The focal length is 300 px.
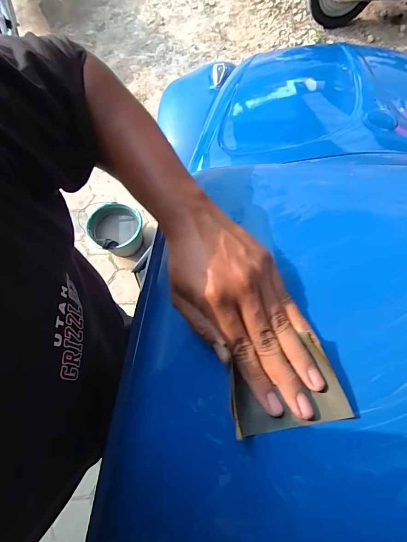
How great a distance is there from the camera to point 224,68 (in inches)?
50.32

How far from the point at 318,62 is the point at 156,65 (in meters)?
1.397

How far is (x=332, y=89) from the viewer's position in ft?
4.799

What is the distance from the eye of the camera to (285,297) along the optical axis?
285mm

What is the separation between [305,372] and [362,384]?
0.155ft

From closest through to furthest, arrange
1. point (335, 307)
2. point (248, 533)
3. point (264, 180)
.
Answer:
point (248, 533) < point (335, 307) < point (264, 180)

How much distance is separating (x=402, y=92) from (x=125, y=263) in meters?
1.634

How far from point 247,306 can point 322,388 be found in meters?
0.092

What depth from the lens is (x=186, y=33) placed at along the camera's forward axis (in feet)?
7.605

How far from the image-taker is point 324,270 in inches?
12.26

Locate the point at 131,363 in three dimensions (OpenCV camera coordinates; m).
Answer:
(-0.089, 0.116, 0.374)

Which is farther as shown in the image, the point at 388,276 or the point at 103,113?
the point at 103,113

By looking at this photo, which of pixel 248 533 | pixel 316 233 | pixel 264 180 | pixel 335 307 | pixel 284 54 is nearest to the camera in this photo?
pixel 248 533

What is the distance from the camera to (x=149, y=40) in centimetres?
225.6

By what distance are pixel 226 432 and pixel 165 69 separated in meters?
2.637

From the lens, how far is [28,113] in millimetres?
274

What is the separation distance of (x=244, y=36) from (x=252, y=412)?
2816 millimetres

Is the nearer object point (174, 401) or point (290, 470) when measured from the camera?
point (290, 470)

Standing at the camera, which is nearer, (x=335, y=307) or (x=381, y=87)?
(x=335, y=307)

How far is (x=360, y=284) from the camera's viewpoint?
298 mm

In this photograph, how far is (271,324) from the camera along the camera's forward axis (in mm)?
271

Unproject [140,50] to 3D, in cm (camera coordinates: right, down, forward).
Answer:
(-47.6, -165.6, 224.7)

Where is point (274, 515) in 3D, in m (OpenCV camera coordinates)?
(0.054, 0.187, 0.228)
